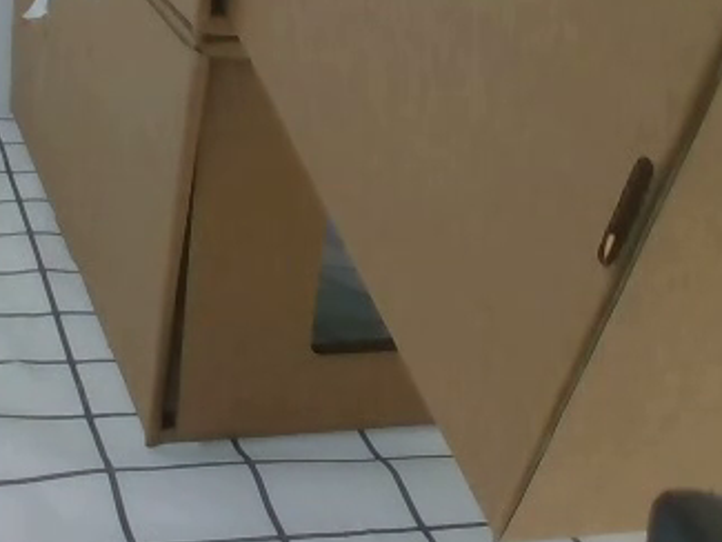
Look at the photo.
(1) From this vantage point, how far off is pixel (x=214, y=247)?
Solution: In camera coordinates, pixel (x=214, y=247) has a depth of 41.8 cm.
(2) Give the depth of pixel (x=609, y=407) relative to the camera.
Solution: Pixel (x=609, y=407) sits 24.0 cm from the camera.
(3) Next, the distance between pixel (x=43, y=52) and pixel (x=54, y=398).
Solution: Pixel (x=54, y=398) lies at a distance from pixel (x=43, y=52) of about 19.8 cm.
(4) Which lies at the greater depth: pixel (x=634, y=65) or pixel (x=525, y=327)?
Solution: When pixel (x=634, y=65) and pixel (x=525, y=327) are compared by camera distance, the farther is pixel (x=525, y=327).
(5) Can you tell if pixel (x=43, y=52) is more than 30 cm away from the camera?
Solution: yes
(6) Would pixel (x=54, y=398) be farther from the viewpoint than pixel (x=227, y=1)?
Solution: yes
(7) Estimate, in the real 3D scene, the distance from pixel (x=214, y=247) to pixel (x=609, y=407).
Solution: Pixel (x=609, y=407) lies at a distance from pixel (x=214, y=247) of about 20.1 cm.
